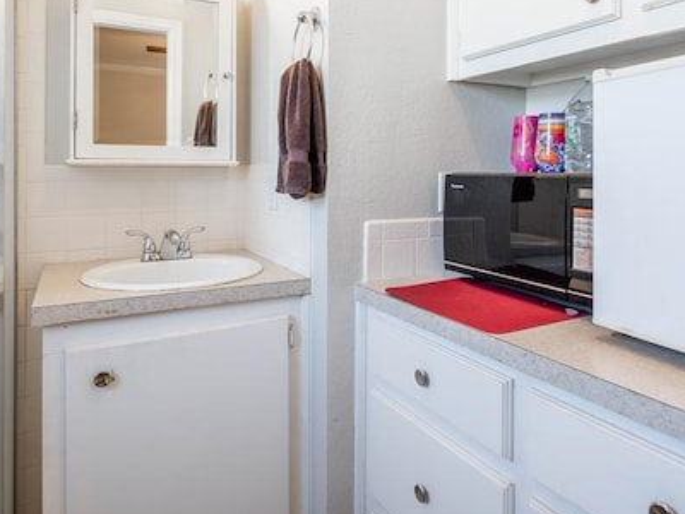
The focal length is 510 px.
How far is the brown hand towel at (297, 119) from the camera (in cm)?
135.4
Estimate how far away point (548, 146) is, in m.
1.391
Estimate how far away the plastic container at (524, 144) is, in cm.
148.9
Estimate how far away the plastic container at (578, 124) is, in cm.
137.0
